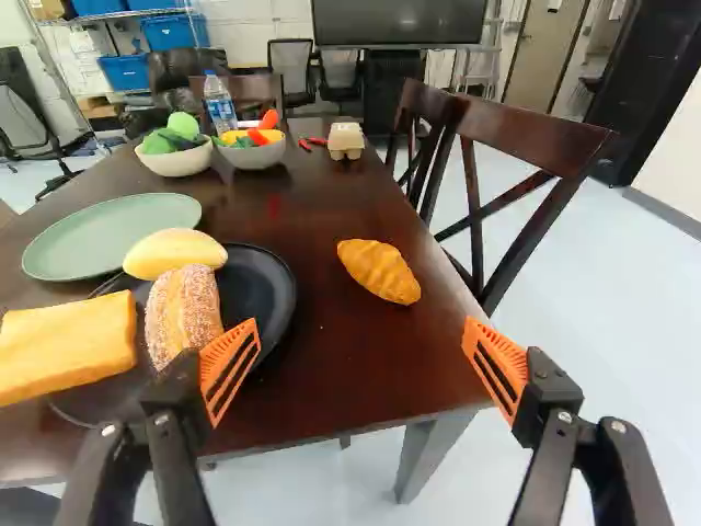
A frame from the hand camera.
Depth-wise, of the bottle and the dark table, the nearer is the dark table.
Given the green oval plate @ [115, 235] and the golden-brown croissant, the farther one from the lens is the green oval plate.
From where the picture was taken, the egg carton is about 68.0 cm away.
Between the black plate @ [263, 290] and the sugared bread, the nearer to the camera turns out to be the sugared bread.
